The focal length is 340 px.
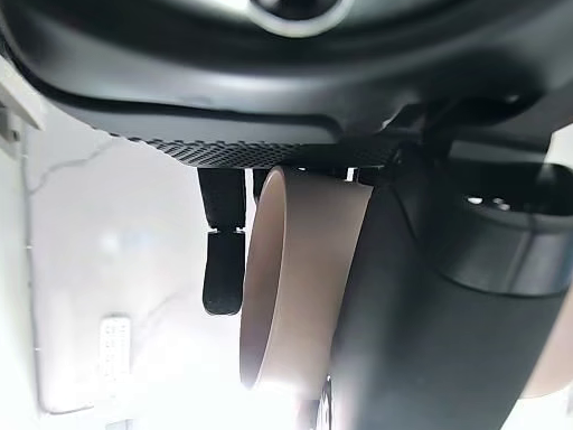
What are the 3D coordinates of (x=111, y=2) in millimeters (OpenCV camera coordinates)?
(-23, -28, 48)

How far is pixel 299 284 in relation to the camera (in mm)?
87

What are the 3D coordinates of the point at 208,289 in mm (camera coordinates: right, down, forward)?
(-34, 33, 149)

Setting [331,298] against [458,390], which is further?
[331,298]

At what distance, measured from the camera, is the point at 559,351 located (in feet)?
0.299

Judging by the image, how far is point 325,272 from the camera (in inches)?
3.45

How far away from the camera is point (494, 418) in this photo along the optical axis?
6.0 centimetres

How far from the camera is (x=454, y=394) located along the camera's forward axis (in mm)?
59

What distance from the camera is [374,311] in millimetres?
65

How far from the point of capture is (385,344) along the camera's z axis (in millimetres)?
63

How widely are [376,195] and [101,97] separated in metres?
0.053

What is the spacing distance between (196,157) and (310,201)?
3.9 centimetres

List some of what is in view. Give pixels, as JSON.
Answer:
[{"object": "mug", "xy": [291, 278]}]

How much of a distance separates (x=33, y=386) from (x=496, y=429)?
784mm

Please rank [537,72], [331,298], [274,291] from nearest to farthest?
[537,72] → [331,298] → [274,291]

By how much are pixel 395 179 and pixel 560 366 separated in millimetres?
85

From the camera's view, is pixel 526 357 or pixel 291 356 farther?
pixel 291 356

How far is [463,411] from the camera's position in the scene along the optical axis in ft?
0.196
